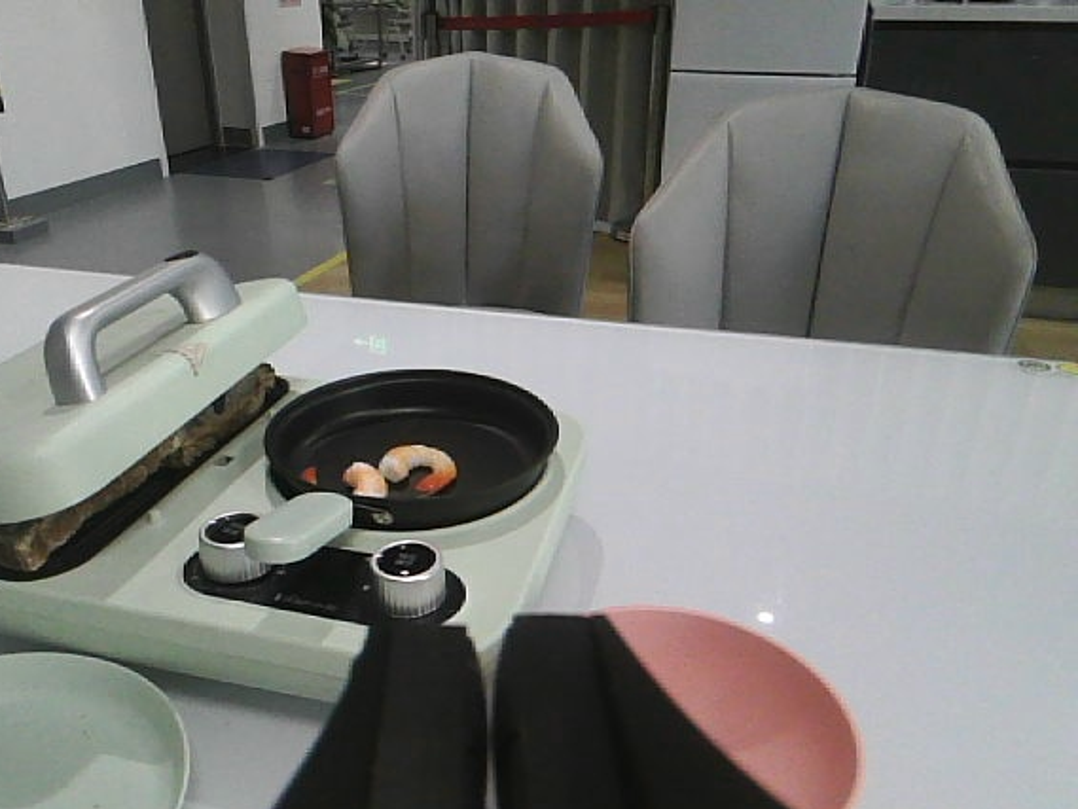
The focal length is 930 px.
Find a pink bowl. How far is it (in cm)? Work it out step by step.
Pixel: (772, 715)
Opposite edges: (666, 609), (853, 795)
Size in the image = √((853 - 666)² + (795 - 609)²) = 264 px
Real size ≈ 10.7 cm
Distance = focal length · real size / size in the image = 930 · 10.7 / 264 = 37.7 cm
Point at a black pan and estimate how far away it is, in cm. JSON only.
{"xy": [499, 434], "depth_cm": 55.8}
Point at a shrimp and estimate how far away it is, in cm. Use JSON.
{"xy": [402, 459], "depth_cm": 51.0}
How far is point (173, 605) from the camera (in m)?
0.408
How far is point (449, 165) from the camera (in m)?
1.748
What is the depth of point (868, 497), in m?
0.600
